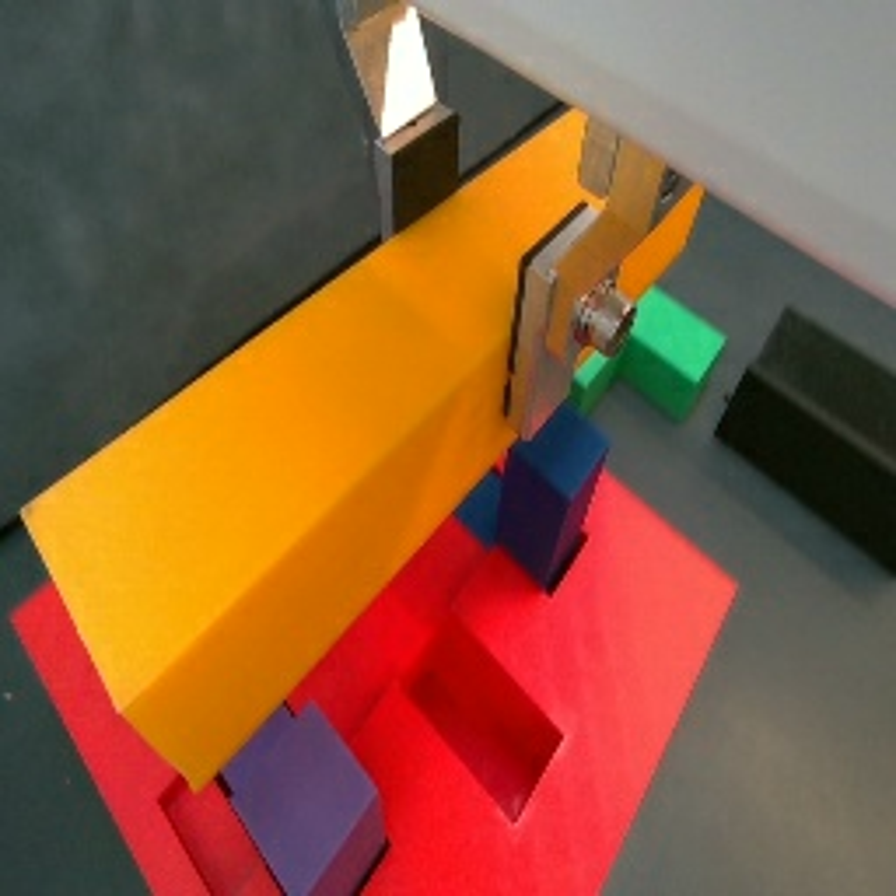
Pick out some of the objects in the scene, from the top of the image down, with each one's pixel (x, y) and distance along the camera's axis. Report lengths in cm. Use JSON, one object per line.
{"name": "green block", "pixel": [670, 355], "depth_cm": 36.2}
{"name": "green block", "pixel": [593, 379], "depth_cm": 35.1}
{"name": "black rectangular block", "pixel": [813, 411], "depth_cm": 31.7}
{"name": "blue block", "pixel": [551, 477], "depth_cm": 20.9}
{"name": "blue block", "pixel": [481, 505], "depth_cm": 28.1}
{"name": "red board with slots", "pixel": [512, 736], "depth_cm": 25.8}
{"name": "blue block", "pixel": [299, 792], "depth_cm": 15.4}

